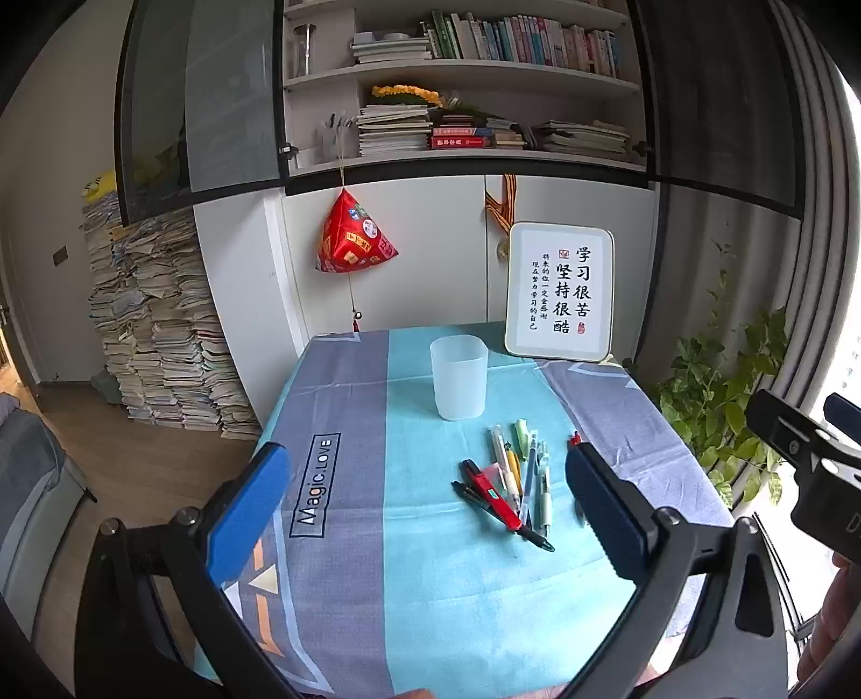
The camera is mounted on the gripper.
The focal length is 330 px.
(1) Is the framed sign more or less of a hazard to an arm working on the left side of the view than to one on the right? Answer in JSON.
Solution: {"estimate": "less"}
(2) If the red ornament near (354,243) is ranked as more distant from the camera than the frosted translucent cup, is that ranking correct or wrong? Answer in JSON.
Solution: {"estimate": "correct"}
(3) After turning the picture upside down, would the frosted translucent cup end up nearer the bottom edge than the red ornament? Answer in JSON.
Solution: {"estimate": "no"}
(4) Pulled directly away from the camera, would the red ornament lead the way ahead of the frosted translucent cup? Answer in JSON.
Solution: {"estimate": "yes"}
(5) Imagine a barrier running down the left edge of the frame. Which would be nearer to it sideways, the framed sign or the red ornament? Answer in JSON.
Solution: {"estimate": "the red ornament"}
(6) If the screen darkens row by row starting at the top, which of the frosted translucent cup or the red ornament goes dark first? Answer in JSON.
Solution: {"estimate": "the red ornament"}
